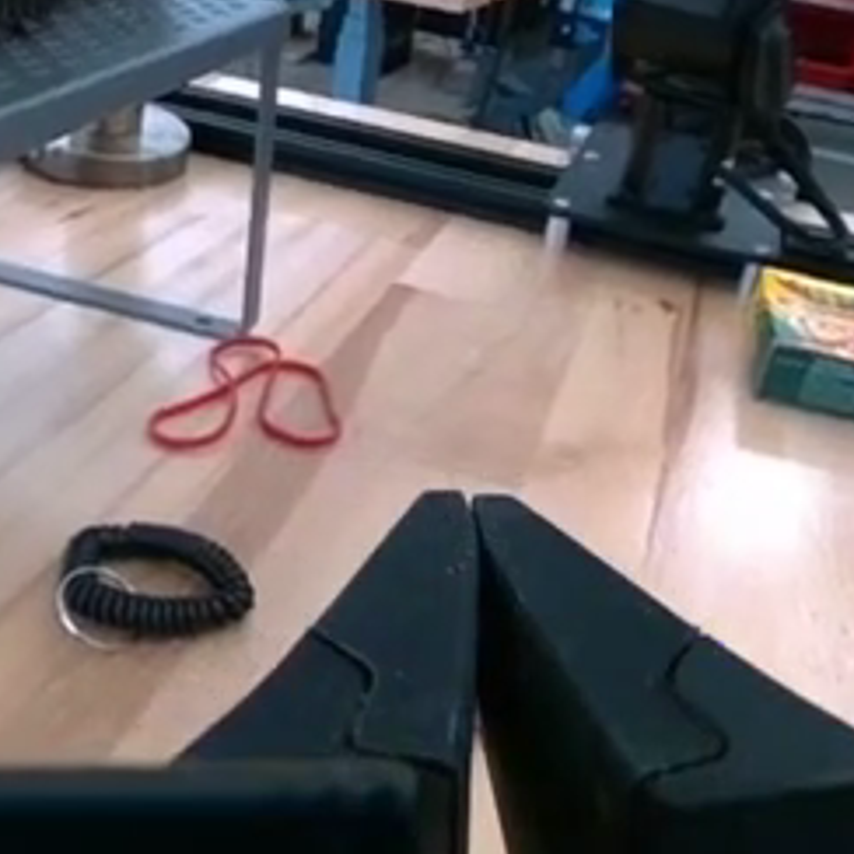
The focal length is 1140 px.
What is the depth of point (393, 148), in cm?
71.2
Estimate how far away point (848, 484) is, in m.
0.43
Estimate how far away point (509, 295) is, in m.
0.55
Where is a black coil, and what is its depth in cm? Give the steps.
Position in the image: (99, 603)
Endpoints: (61, 579), (246, 579)
Apparent span = 246 - 61 = 185 px
Real span ≈ 5.1 cm
Distance from the camera = focal length × real span / apparent span = 1140 × 5.1 / 185 = 31.4 cm
